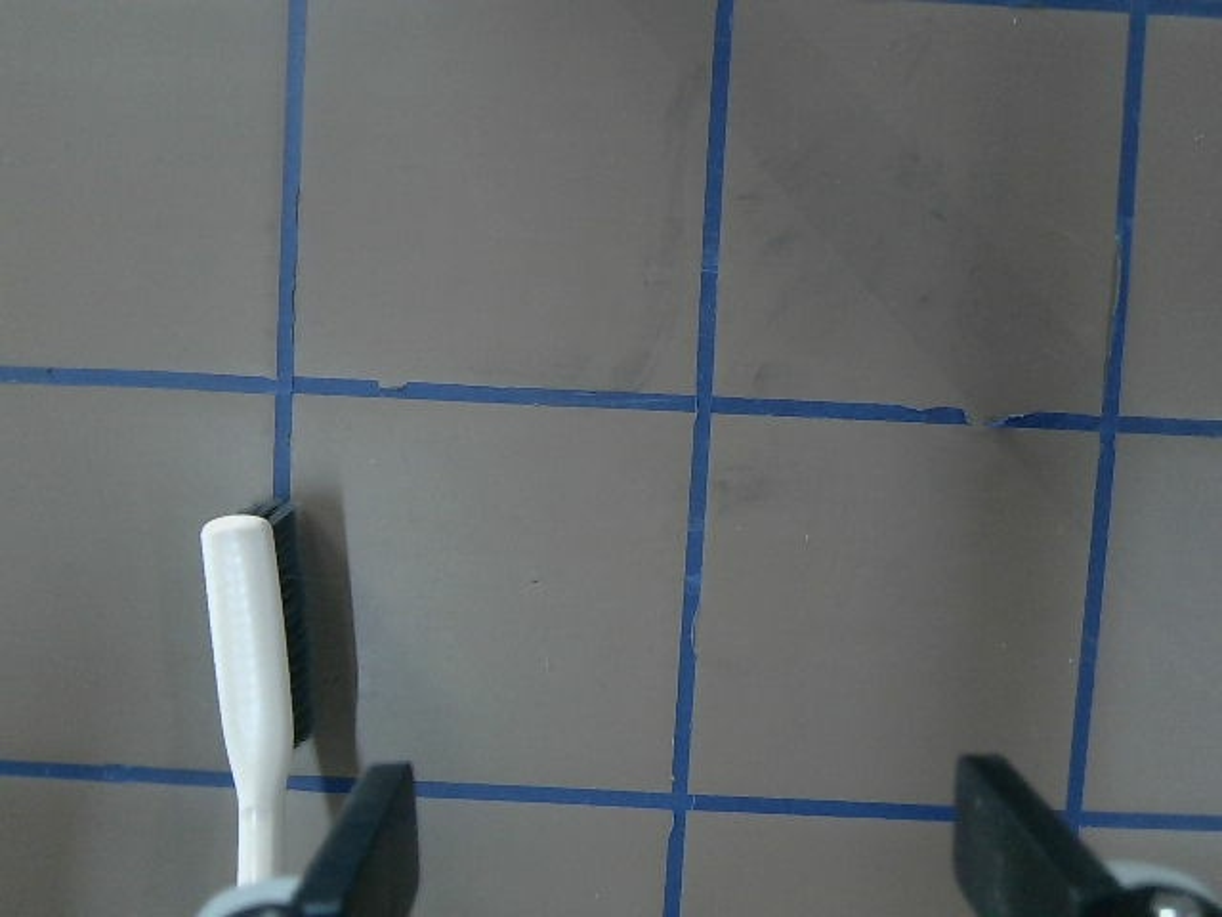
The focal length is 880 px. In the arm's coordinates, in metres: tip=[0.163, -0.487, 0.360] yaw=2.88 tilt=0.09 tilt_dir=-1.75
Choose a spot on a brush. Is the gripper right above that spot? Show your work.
Brush: pixel (260, 648)
Where the gripper would land: (643, 553)
Offset right in the image ≈ -0.206 m
Offset up in the image ≈ -0.041 m
Image right, in the arm's axes = (cos(yaw), sin(yaw)) = (cos(2.88), sin(2.88)) = (-0.966, 0.259)
Image up, in the arm's axes = (-sin(yaw), cos(yaw)) = (-0.259, -0.966)
Move = offset right × image right + offset up × image up = -0.206 × (-0.966, 0.259) + (-0.041) × (-0.259, -0.966) = (0.210, -0.014) m
New position = tip + move = (0.163, -0.487) + (0.210, -0.014) = (0.373, -0.501) m
Length of the move = √(0.210² + (-0.014)²) = 0.210 m
Lined up (within 0.02 m)? 0.210 ≥ 0.02, so no
